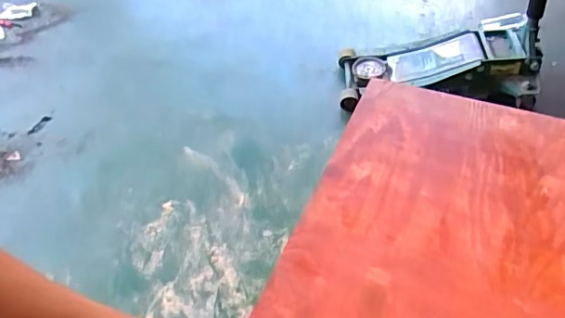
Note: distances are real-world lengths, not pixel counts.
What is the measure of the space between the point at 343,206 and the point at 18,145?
4.278 ft

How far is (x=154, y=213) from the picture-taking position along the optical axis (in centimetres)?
143.7

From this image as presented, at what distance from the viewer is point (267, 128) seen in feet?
5.223

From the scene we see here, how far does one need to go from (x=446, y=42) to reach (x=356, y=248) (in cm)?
117.2

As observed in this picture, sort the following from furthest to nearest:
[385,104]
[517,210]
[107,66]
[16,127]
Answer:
[107,66]
[16,127]
[385,104]
[517,210]

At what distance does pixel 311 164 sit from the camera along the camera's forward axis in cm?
148.4

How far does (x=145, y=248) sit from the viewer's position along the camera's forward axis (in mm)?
1380

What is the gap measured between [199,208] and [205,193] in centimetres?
5.0

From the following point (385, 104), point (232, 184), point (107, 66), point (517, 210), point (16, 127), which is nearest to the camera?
point (517, 210)

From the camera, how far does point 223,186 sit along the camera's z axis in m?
1.483

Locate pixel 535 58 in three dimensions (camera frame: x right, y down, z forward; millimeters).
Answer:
(768, -302, 1484)

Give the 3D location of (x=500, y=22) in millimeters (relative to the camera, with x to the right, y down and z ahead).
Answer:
(794, -494, 1785)

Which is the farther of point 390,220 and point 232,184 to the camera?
point 232,184

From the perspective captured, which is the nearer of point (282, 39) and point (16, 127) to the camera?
point (16, 127)

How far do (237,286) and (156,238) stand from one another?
0.885ft

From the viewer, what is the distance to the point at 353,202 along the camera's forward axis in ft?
2.252

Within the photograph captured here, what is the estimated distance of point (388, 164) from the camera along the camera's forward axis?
0.722 meters

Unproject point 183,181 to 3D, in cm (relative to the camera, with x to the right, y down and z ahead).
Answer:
(-27.0, 5.8, 149.6)

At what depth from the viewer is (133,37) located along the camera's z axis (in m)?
2.038

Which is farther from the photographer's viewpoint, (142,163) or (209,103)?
(209,103)

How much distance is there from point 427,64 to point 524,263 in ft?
3.558

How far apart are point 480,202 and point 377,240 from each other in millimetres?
147

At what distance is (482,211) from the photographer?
649 mm
